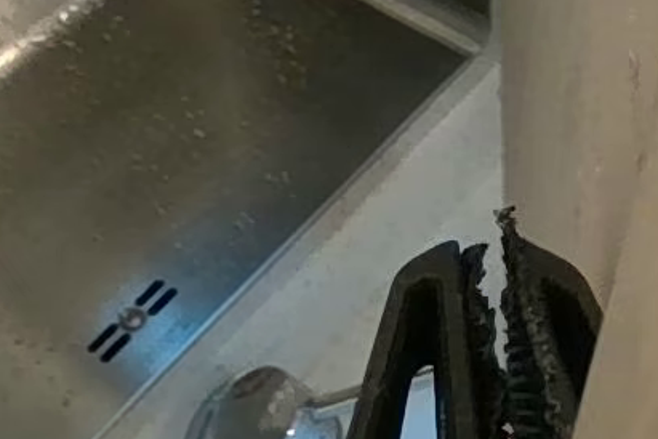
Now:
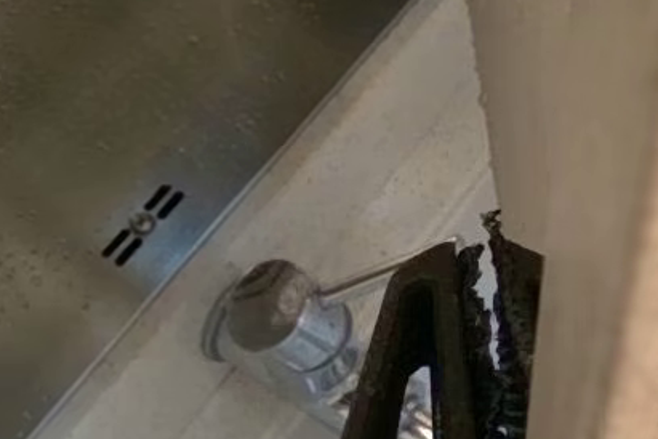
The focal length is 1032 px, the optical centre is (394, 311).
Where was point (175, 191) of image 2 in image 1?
[168, 287]
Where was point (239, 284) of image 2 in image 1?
[228, 388]
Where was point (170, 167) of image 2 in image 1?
[165, 262]
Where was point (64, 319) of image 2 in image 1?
[43, 414]
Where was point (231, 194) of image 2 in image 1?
[225, 293]
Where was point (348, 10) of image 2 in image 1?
[356, 113]
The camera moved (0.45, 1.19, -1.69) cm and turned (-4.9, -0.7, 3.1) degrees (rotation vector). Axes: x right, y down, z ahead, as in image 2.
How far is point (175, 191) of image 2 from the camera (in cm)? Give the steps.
Match in image 1: (168, 287)
Lens distortion: small
Without the rotation = (168, 287) rotated by (4.9, 0.7, -3.1) degrees = (177, 211)
Disparity in y = 211 − 191 = 20 px
Pixels from centre = 211 − 311 = -100 px
Depth = (focal length × move down − pixels from centre × move ahead) ÷ disparity = (1032 × 1.19 − (-100) × (-1.69)) ÷ 20 = (1228.08 − 169) ÷ 20 = 1059.08 ÷ 20 = 53.0 cm
